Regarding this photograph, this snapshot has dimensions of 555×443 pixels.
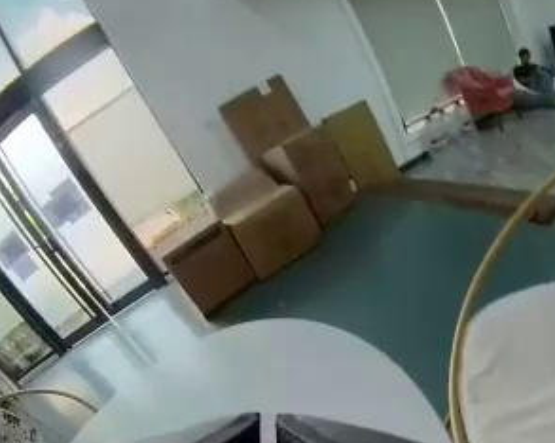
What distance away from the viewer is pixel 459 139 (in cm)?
321.6

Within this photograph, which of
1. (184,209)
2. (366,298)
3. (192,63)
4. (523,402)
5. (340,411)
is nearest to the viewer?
(340,411)

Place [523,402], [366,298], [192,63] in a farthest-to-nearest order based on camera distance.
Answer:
[192,63], [366,298], [523,402]

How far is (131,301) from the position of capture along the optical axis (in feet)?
9.09

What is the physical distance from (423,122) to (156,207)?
319.9 centimetres

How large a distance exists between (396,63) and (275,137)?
1.92 m

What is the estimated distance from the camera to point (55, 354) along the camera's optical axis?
8.152 feet

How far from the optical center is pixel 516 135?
8.935 feet

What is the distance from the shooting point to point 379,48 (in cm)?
304.8

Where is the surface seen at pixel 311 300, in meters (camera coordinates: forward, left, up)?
(1.479, -0.184, -0.415)

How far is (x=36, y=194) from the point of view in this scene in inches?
92.92

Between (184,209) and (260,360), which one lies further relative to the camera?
(184,209)

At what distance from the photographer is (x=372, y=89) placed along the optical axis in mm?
3018

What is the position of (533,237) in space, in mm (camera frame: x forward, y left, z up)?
(1085, -1184, -30)

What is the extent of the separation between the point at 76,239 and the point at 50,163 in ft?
2.62

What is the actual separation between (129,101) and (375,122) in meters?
2.51

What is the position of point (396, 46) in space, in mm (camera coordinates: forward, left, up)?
(3113, -1395, 2113)

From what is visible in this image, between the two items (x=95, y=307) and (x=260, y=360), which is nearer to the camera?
(x=260, y=360)

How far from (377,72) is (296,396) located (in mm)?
3436

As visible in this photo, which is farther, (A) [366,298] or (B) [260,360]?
(A) [366,298]

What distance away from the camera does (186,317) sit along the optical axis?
2035 mm

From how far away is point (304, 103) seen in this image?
2.80 m

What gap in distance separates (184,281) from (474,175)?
8.518 ft
